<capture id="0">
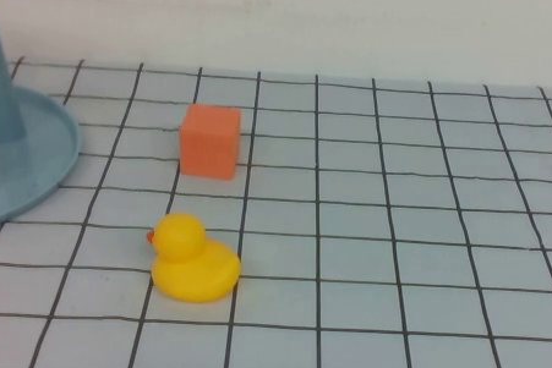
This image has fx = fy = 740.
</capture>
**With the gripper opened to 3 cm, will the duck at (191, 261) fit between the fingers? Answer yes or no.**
No.

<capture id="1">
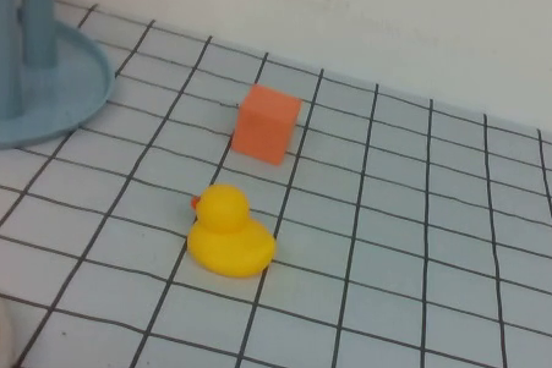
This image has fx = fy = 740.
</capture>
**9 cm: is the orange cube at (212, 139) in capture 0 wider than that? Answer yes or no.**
No.

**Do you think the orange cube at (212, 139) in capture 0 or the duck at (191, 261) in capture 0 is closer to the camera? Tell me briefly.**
I'd say the duck.

